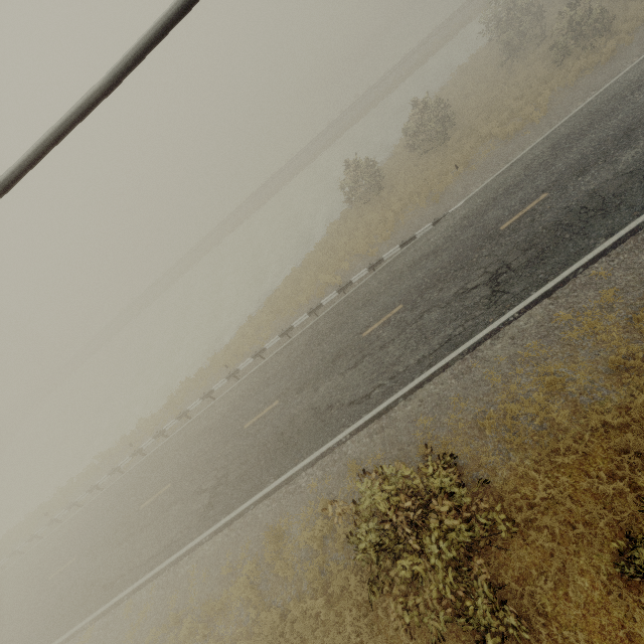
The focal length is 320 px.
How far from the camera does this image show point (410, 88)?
3453 cm

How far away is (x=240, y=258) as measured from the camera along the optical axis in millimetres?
34656

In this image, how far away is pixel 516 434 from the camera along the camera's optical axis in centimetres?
905

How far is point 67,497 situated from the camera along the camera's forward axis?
922 inches

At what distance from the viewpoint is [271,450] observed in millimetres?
13938

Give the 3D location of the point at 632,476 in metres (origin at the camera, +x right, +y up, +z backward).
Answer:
(7.04, -3.50, -7.30)

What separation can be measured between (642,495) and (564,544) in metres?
2.01

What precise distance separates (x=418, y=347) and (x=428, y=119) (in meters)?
17.0

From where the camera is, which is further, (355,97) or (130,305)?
(130,305)

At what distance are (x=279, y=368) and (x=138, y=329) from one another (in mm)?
33968

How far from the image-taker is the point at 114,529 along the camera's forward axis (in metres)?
17.2

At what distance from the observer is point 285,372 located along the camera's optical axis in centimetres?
1658

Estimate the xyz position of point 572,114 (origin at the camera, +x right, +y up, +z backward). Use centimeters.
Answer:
(1212, 1007, -1560)

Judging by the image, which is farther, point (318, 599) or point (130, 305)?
point (130, 305)

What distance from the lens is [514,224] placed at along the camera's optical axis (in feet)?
43.9

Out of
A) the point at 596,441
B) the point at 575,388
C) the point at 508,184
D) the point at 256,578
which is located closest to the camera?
the point at 596,441

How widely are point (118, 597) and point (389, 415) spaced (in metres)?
14.6

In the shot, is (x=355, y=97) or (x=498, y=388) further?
(x=355, y=97)

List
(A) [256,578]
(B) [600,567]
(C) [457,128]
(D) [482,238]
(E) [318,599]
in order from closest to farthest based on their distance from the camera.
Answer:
1. (B) [600,567]
2. (E) [318,599]
3. (A) [256,578]
4. (D) [482,238]
5. (C) [457,128]

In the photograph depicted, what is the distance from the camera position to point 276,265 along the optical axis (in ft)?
90.6

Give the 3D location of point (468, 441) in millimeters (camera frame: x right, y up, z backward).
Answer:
(4412, -3593, -9703)

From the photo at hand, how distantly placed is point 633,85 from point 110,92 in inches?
843
